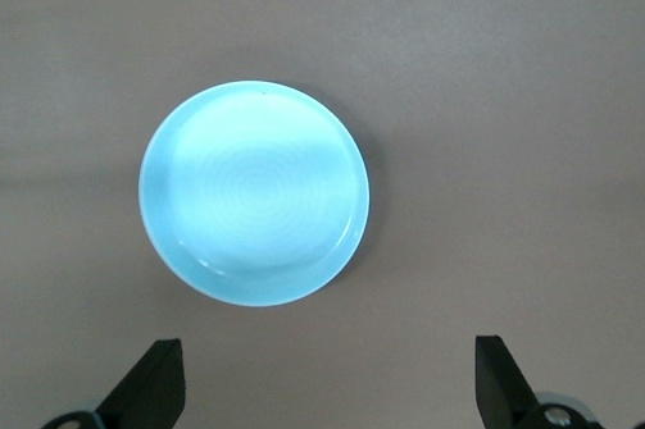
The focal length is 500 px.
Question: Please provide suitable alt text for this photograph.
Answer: A round, light blue plate rests on a plain grey surface in front of two dark gripper fingers.

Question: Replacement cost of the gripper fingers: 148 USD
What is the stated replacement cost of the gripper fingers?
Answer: 148 USD

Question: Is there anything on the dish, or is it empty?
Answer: The dish is empty.

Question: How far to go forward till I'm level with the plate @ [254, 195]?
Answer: The plate @ [254, 195] is 10.2 inches ahead.

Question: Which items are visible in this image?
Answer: A light blue plate, a grey surface and two black gripper fingers are visible.

